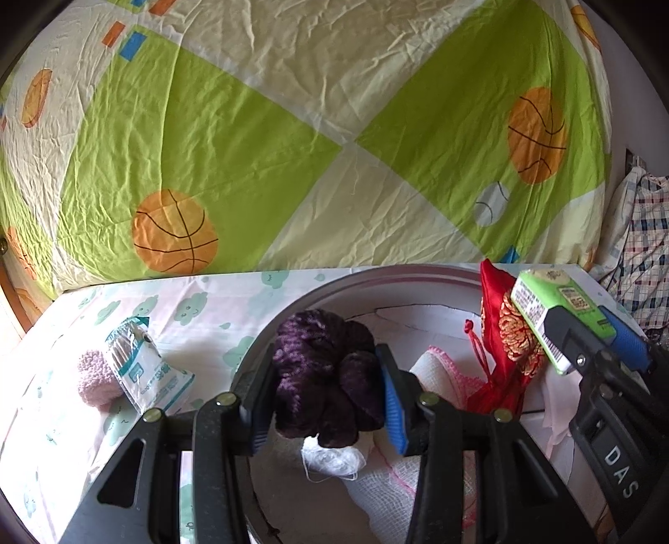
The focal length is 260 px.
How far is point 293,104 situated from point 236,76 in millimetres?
75

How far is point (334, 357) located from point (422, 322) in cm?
16.9

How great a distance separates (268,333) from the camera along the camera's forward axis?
167 mm

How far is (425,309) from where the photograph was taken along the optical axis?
247mm

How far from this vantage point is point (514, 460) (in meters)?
0.04

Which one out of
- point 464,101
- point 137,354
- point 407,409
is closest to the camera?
point 407,409

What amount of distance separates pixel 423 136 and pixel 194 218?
12.27 inches

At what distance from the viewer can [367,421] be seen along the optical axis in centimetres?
9.0

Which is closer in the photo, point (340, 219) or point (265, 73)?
point (265, 73)

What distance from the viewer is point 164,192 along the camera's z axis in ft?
0.87

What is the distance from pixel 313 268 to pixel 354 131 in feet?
0.67

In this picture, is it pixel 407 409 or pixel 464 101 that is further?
pixel 464 101

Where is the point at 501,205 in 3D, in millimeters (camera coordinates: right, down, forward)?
(256, -119, 299)

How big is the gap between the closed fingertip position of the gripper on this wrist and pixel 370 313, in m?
0.13

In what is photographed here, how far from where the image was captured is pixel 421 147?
27.1cm

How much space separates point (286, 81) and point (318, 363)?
27.3 centimetres

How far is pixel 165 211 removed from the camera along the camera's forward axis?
11.12 inches

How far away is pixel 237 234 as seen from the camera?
328 mm

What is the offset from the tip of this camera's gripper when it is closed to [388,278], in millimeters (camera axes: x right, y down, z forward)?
(57, -42, 101)

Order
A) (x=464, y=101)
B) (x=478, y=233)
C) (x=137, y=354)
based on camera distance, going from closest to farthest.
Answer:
(x=137, y=354), (x=464, y=101), (x=478, y=233)

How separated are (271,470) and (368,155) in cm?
31.8

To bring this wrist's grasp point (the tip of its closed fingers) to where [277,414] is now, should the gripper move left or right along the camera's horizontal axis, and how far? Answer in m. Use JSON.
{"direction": "left", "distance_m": 0.019}

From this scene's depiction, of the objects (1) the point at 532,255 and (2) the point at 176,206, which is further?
(1) the point at 532,255

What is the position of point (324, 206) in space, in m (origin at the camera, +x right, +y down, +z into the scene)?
(-0.004, -0.102, 0.316)

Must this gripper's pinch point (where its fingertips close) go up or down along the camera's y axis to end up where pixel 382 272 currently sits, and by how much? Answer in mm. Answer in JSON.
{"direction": "up", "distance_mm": 47}

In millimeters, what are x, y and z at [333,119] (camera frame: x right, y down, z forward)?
(7, -182, 237)

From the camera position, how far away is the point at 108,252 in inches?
12.24
